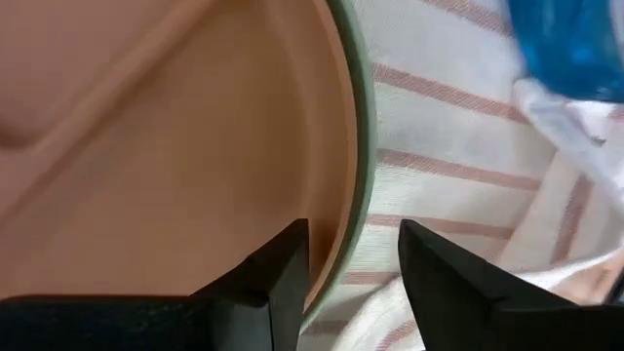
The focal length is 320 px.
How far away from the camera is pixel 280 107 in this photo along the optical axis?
112 millimetres

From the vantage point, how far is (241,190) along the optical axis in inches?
4.69

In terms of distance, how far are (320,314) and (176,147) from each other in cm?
10.8

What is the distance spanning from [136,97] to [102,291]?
0.075m

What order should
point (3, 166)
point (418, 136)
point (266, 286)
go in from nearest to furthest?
point (266, 286)
point (3, 166)
point (418, 136)

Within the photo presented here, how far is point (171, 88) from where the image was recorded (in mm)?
104

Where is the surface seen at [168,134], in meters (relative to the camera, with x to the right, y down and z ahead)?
(-0.050, -0.015, 0.108)

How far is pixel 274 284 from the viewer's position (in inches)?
2.45

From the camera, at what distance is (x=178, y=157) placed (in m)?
0.111

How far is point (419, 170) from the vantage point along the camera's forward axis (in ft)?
0.484

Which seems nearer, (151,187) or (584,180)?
(151,187)

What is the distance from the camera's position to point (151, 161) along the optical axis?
0.110m

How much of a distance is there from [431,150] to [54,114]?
5.67 inches

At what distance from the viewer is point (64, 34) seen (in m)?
0.092

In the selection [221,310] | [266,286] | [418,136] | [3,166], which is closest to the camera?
[221,310]

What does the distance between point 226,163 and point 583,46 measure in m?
0.136

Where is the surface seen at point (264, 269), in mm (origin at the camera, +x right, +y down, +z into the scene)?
(-11, 20, 68)

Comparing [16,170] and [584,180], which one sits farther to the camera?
[584,180]

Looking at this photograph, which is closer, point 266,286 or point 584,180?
point 266,286

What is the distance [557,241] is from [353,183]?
0.128 metres

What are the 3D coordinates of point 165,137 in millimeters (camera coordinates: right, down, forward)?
(-51, -14, 108)

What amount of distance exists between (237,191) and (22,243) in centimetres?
7.5

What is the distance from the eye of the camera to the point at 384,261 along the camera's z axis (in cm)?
16.2
